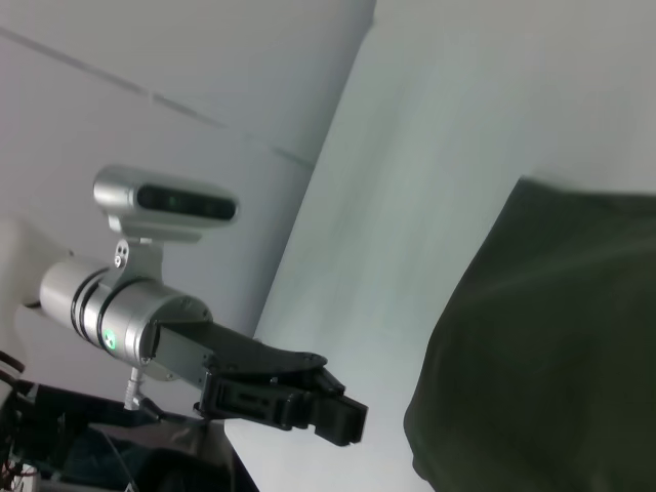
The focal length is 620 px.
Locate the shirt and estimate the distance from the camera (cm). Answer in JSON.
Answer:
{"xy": [554, 339], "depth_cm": 36.2}

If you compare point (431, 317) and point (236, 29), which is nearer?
point (431, 317)

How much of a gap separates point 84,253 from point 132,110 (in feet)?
0.668

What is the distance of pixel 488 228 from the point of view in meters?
0.472

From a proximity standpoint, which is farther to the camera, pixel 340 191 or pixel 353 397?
pixel 340 191

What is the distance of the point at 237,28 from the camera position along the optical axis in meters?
0.873

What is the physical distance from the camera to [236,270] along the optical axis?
3.070 ft

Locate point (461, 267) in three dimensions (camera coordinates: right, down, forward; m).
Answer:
(0.100, 0.015, 0.488)

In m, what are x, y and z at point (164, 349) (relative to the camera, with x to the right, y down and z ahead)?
(-0.116, 0.069, 0.426)

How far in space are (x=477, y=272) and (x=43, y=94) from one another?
618mm

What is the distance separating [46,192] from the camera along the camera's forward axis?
2.662 ft

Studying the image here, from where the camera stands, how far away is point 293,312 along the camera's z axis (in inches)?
30.15

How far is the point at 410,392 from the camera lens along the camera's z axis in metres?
0.492

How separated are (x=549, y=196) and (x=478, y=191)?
0.088 metres

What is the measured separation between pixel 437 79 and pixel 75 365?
23.08 inches

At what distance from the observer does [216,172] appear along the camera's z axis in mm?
899

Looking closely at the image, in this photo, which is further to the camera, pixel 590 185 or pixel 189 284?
pixel 189 284

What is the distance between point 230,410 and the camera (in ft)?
1.211
